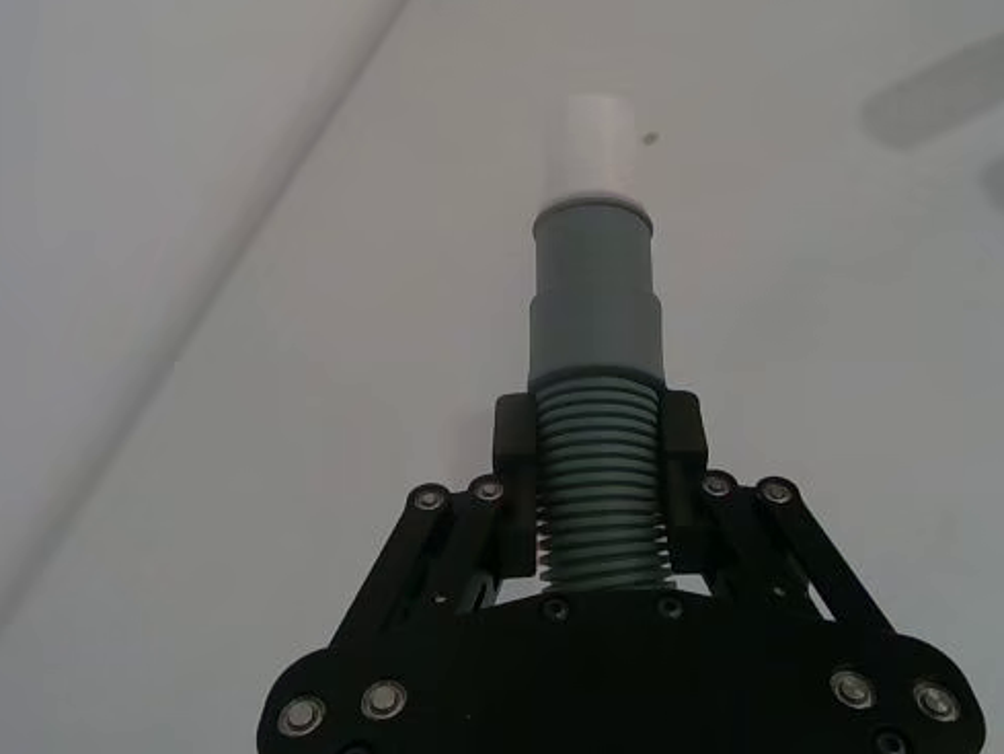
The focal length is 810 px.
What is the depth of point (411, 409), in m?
0.289
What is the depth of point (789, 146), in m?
0.315
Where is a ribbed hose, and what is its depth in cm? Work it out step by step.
Location: (598, 422)
Edge pixels: (539, 486), (658, 479)
Apparent size = sqrt((658 - 539)^2 + (486 - 479)^2) = 119 px
True size: about 2.4 cm
Distance from the camera = focal length * true size / apparent size = 810 * 2.4 / 119 = 16.3 cm
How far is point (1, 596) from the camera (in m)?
0.300
